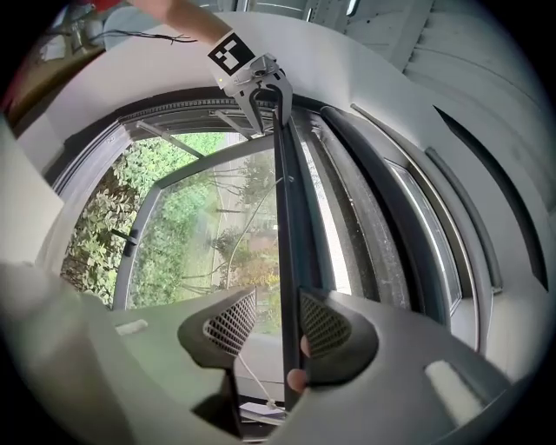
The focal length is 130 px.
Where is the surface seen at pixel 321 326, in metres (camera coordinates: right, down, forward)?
(0.029, 0.064, 0.067)

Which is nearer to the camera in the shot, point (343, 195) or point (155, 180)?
point (343, 195)

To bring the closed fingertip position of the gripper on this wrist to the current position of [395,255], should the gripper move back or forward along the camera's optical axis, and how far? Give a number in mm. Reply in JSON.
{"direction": "forward", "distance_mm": 25}

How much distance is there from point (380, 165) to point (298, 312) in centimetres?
25.1

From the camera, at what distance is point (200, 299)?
73mm

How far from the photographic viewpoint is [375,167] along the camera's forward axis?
0.612 ft

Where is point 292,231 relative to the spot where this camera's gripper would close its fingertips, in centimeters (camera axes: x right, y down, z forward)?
(2.3, -4.5, 1.7)

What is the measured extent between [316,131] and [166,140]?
54.2 cm

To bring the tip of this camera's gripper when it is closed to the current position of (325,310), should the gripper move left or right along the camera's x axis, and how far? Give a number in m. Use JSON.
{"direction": "right", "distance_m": 0.036}

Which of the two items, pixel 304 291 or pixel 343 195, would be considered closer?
pixel 304 291

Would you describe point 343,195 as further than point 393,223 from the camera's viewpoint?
Yes

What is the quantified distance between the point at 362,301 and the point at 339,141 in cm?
32.2

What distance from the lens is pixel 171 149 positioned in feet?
2.321

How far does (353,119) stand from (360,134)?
0.779 ft

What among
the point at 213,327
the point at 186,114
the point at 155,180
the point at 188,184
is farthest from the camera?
the point at 155,180

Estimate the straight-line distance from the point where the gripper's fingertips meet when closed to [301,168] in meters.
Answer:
0.131

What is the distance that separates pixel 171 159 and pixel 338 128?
1.016 meters

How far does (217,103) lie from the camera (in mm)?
299

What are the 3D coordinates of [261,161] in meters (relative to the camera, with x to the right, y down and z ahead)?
(-0.047, -0.218, 0.445)

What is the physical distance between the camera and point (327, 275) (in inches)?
4.15

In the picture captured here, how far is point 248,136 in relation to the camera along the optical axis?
0.424m

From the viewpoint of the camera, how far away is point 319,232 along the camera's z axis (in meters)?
0.120

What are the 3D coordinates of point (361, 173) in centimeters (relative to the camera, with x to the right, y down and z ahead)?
(15.4, -8.7, 20.3)

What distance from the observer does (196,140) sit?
107.2 cm

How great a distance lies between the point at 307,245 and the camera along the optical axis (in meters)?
0.117

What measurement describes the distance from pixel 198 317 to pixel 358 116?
63.1 cm

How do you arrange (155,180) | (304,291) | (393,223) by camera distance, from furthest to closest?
(155,180)
(393,223)
(304,291)
